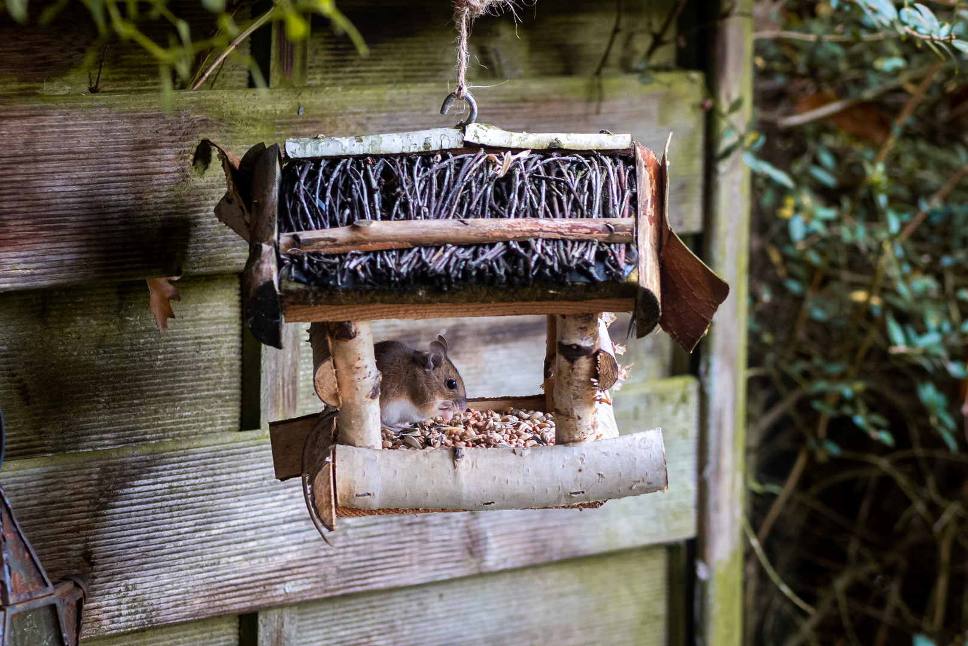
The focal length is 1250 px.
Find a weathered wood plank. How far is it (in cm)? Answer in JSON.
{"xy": [456, 310], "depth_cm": 71.2}
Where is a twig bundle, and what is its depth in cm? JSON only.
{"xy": [460, 200], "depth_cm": 70.1}
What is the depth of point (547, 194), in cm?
70.5
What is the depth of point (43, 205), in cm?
84.1
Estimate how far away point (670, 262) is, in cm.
73.5
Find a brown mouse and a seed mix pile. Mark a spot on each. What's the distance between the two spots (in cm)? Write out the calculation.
Brown mouse: at (417, 384), depth ≈ 90.8 cm
Seed mix pile: at (477, 431), depth ≈ 84.5 cm
Gap in the image plane ≈ 5.3 cm
Depth gap = 90.8 - 84.5 = 6.3 cm
Distance = √(gap in the image plane² + depth gap²) = √(5.3² + 6.3²) = 8.2 cm
